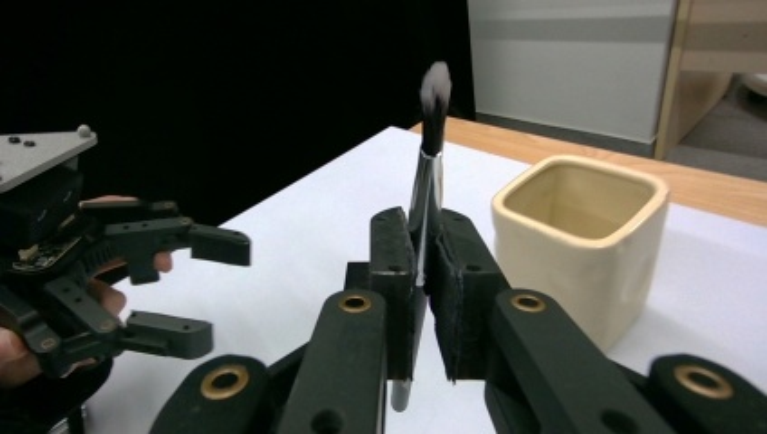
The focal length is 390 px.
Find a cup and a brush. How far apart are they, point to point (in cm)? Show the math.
Cup: pixel (581, 245), depth ≈ 20.3 cm
Brush: pixel (426, 192), depth ≈ 9.3 cm
Gap in the image plane ≈ 9.5 cm
Depth gap = 20.3 - 9.3 = 11.0 cm
Straight-line distance = √(gap in the image plane² + depth gap²) = √(9.5² + 11.0²) = 14.5 cm
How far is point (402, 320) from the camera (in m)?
0.081
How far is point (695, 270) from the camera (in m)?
0.297
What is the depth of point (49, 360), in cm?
17.7
